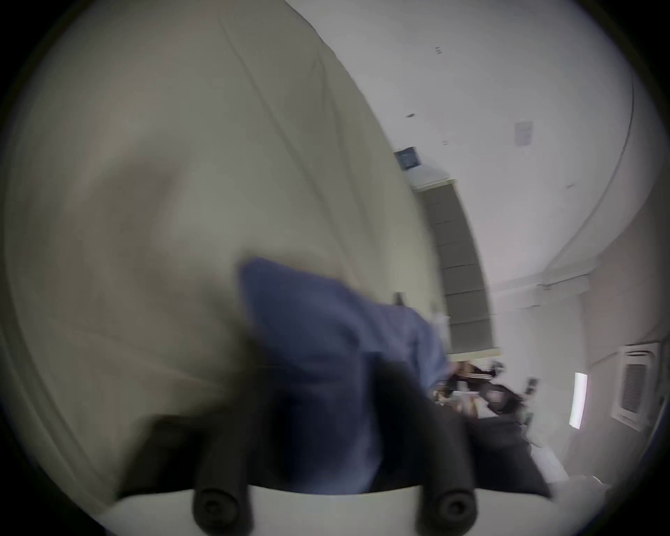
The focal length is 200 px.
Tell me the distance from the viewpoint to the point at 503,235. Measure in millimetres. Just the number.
1549
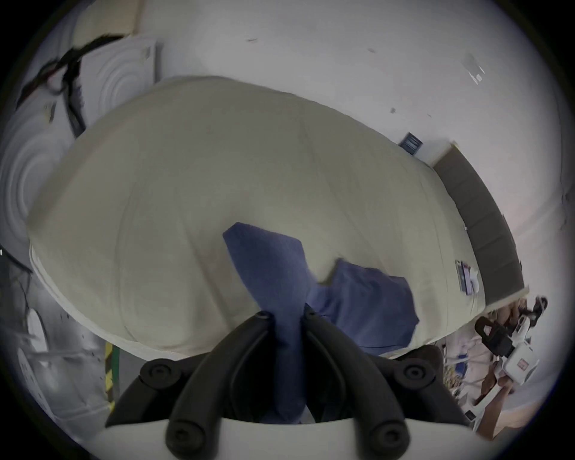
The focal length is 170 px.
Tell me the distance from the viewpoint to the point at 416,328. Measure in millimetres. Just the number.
313
